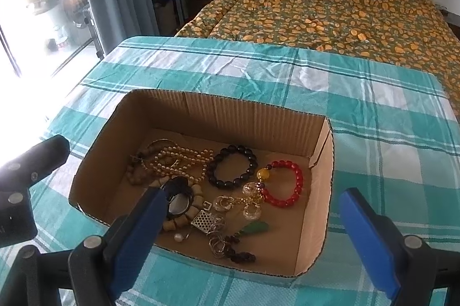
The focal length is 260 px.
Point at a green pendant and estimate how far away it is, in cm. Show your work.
Location: (255, 227)
Edge pixels: (240, 229), (268, 225)
Size in the image = √((268 − 240)² + (229 − 225)²) = 28 px
Physical size ≈ 3.5 cm
Distance from the camera = focal length × physical size / size in the image = 260 × 3.5 / 28 = 32.5 cm
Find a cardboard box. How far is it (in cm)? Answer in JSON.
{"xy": [195, 120], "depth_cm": 37.5}
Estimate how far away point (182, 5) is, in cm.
213.9
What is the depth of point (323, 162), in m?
0.30
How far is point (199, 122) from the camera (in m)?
0.38
